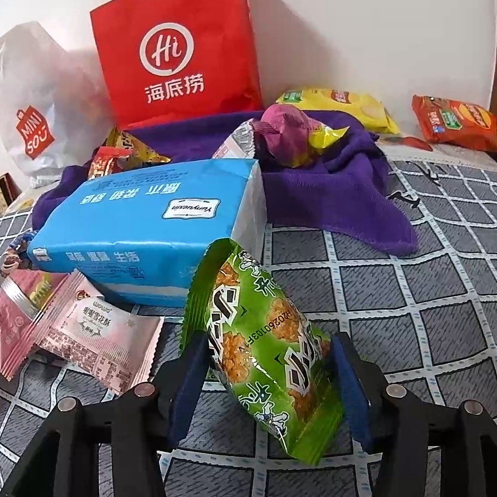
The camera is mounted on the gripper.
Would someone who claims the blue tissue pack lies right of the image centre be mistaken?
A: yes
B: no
A
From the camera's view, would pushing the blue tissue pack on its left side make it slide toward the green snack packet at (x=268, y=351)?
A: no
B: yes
B
